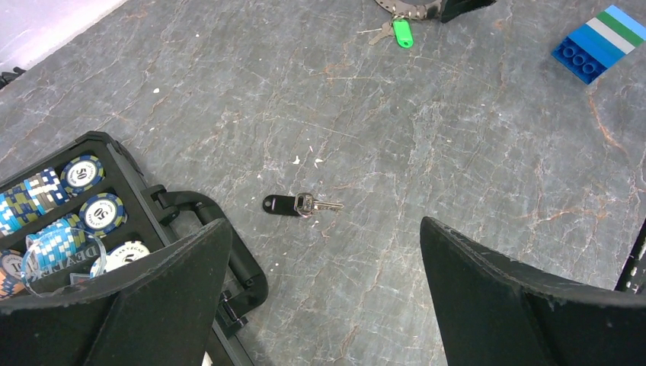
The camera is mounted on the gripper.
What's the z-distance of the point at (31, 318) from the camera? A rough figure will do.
0.05 metres
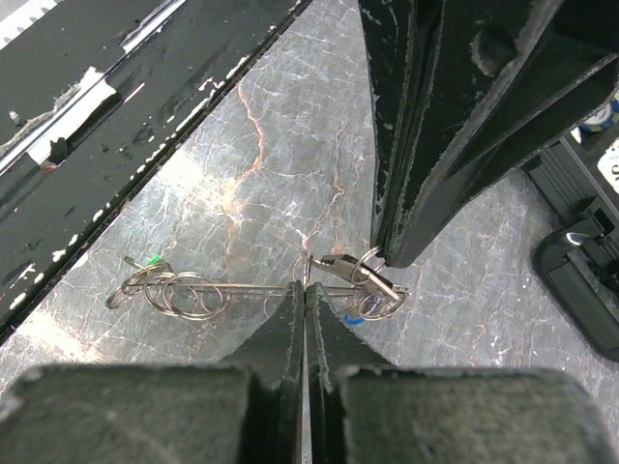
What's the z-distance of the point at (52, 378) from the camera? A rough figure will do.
0.03 metres
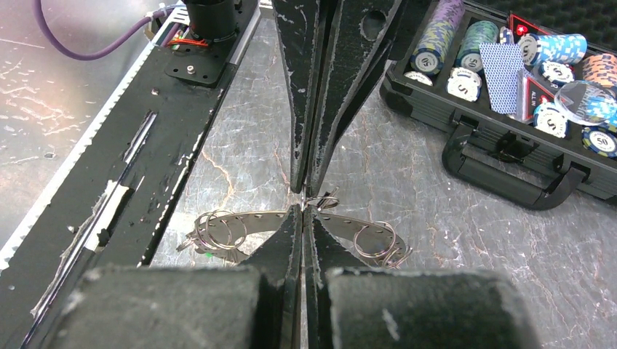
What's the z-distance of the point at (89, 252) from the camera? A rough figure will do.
0.30 metres
